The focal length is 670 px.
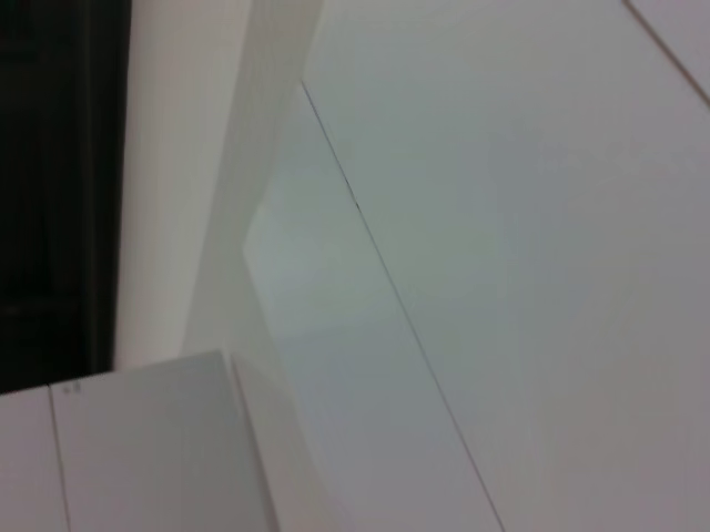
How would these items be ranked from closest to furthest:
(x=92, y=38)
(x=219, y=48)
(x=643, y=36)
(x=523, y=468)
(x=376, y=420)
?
(x=643, y=36), (x=523, y=468), (x=376, y=420), (x=219, y=48), (x=92, y=38)

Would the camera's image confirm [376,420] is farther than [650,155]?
Yes

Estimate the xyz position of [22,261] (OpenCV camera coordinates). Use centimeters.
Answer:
(-134.8, -3.1, 269.4)

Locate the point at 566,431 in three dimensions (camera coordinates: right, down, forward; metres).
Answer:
(0.145, 0.116, 0.480)

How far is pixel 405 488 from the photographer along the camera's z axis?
706 mm

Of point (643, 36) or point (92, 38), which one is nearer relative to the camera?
point (643, 36)

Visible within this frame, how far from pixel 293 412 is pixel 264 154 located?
0.390 metres

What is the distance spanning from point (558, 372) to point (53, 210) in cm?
239.2

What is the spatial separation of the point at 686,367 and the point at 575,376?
8.8cm

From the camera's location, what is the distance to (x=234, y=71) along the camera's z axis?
3.485 ft

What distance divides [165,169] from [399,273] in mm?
1078

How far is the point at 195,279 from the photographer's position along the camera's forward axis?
1.453 meters

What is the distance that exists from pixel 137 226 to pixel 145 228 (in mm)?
137

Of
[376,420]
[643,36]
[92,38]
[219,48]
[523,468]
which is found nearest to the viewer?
[643,36]

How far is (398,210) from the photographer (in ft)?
2.038

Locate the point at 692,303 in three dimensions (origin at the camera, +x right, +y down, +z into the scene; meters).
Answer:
(0.183, 0.019, 0.375)

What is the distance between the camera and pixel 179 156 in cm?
144.6

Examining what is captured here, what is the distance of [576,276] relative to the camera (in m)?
0.445

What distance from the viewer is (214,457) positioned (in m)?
1.219

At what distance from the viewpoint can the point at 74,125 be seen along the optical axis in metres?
2.206

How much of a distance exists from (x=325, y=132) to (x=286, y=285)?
0.854 feet

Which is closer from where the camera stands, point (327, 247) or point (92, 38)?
point (327, 247)

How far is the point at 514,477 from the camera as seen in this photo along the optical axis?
543 millimetres
